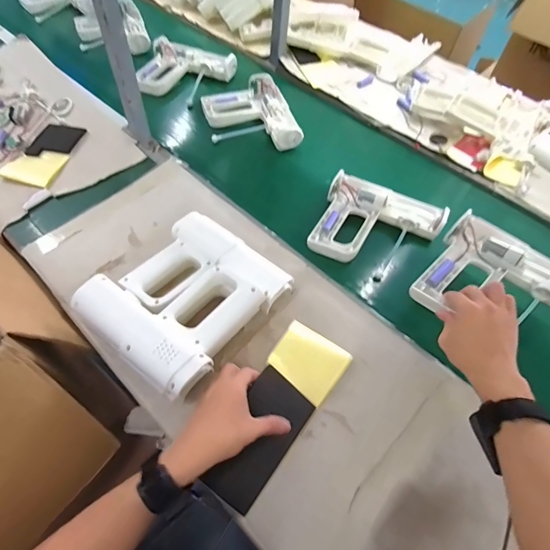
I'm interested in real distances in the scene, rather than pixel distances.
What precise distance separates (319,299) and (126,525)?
1.294 feet

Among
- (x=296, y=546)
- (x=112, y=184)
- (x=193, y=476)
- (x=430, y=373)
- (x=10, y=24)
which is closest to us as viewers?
(x=193, y=476)

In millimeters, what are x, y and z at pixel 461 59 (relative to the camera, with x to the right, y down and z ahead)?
(941, -1092, 1934)

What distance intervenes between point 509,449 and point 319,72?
0.924m

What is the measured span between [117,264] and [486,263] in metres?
0.595

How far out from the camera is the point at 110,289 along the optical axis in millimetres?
494

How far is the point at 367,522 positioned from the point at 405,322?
1.099ft

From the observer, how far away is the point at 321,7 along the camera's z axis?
1.065 m

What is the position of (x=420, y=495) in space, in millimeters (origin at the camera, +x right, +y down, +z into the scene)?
(178, 270, 440)

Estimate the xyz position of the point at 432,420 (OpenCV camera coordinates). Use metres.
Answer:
(0.209, 0.195, 0.484)

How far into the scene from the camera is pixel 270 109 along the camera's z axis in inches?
33.09

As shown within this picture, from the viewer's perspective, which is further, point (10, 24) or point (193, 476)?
point (10, 24)

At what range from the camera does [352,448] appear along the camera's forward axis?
47.3 cm

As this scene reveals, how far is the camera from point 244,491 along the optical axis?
1.404 ft

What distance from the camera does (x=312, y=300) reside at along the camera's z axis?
59.5 cm

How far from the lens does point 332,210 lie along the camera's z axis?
0.684m

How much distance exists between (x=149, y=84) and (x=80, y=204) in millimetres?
394

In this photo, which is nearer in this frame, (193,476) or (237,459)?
(193,476)

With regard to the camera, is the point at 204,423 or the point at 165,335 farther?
the point at 165,335

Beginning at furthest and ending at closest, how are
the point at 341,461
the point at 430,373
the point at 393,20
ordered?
1. the point at 393,20
2. the point at 430,373
3. the point at 341,461

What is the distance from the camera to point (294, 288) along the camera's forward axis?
598 mm

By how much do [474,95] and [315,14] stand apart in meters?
0.490

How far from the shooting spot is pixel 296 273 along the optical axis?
606mm
